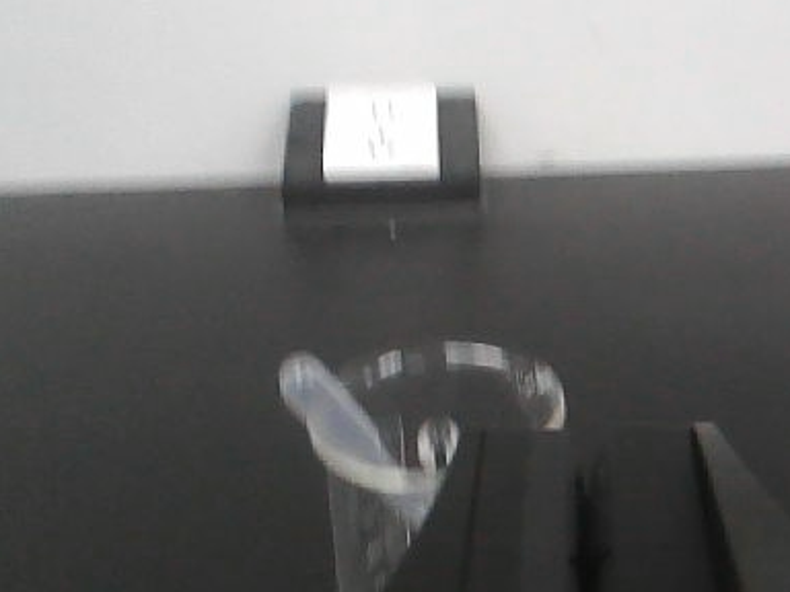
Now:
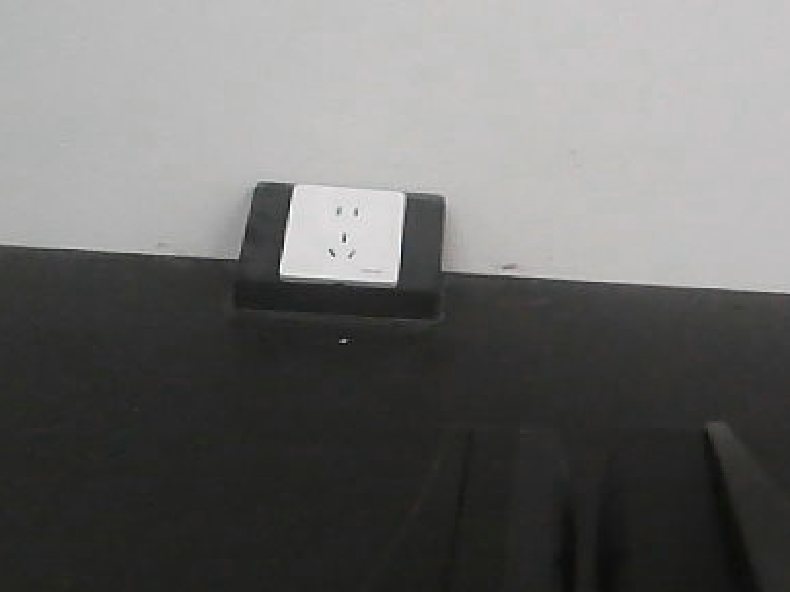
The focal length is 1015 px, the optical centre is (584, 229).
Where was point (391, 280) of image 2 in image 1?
[432, 174]
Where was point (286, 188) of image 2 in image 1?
[321, 98]
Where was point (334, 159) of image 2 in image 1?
[363, 66]
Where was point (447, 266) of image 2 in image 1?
[484, 157]
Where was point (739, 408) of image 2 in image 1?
[785, 243]
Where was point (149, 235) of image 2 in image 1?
[196, 161]
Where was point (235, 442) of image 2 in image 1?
[298, 307]
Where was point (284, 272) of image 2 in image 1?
[328, 175]
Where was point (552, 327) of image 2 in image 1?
[593, 200]
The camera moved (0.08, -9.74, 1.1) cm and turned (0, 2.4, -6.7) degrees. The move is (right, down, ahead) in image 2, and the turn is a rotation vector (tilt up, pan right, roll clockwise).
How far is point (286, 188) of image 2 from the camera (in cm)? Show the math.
In image 1: (321, 98)
Lens distortion: small
With the camera's turn undone = (321, 98) rotated by (0, -2.4, 6.7) degrees = (293, 64)
Shift in y = 64 - 188 = -124 px
Pixels from centre = 64 - 229 = -165 px
Depth = (focal length · move down - pixels from centre · move ahead) / shift = (1015 · (-9.74) - (-165) · 1.1) / (-124) = (-9886.1 - (-181.5)) / (-124) = -9704.6 / (-124) = 78.3 cm
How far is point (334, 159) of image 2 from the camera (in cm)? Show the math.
In image 1: (363, 66)
Lens distortion: small
With the camera's turn undone = (363, 66) rotated by (0, -2.4, 6.7) degrees = (339, 37)
Shift in y = 37 - 159 = -122 px
Pixels from centre = 37 - 229 = -192 px
Depth = (focal length · move down - pixels from centre · move ahead) / shift = (1015 · (-9.74) - (-192) · 1.1) / (-122) = (-9886.1 - (-211.2)) / (-122) = -9674.9 / (-122) = 79.3 cm
